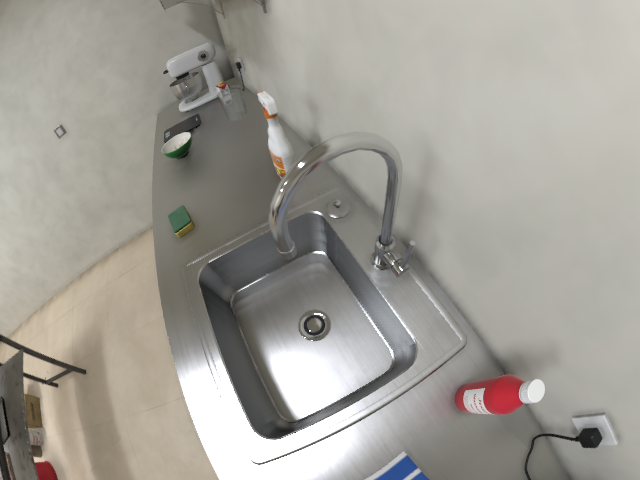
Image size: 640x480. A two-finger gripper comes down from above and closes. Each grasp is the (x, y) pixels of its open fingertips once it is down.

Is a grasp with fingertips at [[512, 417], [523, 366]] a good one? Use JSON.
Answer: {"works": true}

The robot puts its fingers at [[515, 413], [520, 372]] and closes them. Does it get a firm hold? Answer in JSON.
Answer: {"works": true}

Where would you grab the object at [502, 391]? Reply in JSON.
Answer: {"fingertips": [[517, 418], [522, 367]]}

